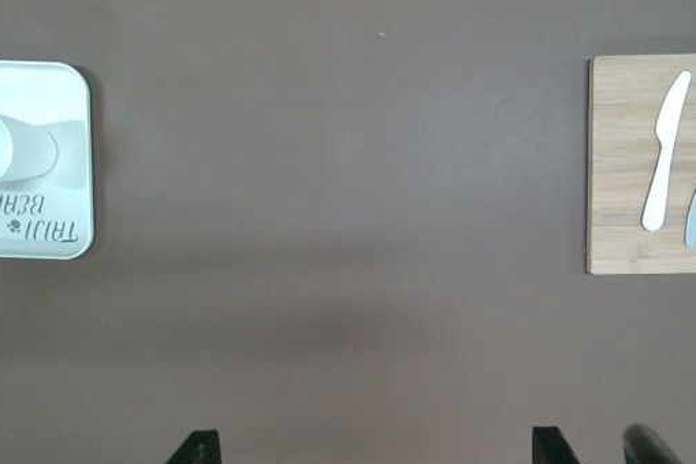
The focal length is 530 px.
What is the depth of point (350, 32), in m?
0.581
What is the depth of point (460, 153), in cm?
59.3
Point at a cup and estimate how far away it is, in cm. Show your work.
Pixel: (11, 151)
Edge pixels: (13, 118), (13, 179)
Span in the image = 179 - 118 = 61 px
True span ≈ 6.2 cm
Distance from the camera = focal length * true span / span in the image = 530 * 6.2 / 61 = 53.9 cm
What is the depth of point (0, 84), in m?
0.591
